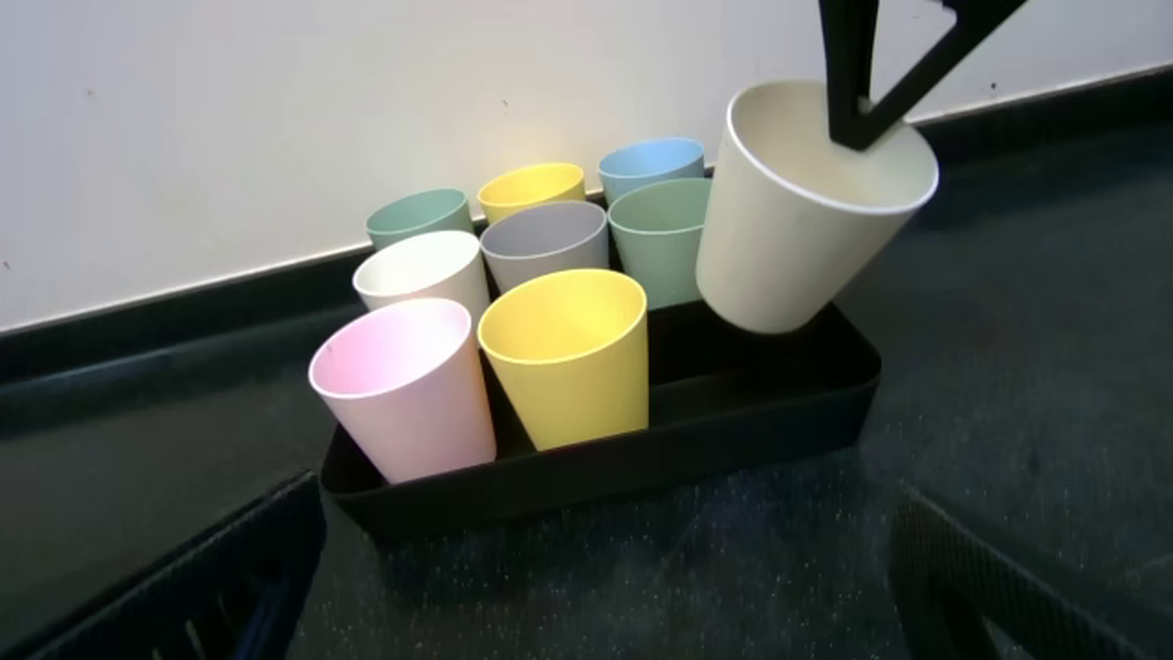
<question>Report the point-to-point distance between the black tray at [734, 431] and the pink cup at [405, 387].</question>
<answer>0.144 m</answer>
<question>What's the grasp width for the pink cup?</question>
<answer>I'd put it at 0.067 m.</answer>
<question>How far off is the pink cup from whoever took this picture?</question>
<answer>0.246 m, roughly.</answer>
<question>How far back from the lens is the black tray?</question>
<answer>I'd estimate 0.265 m.</answer>
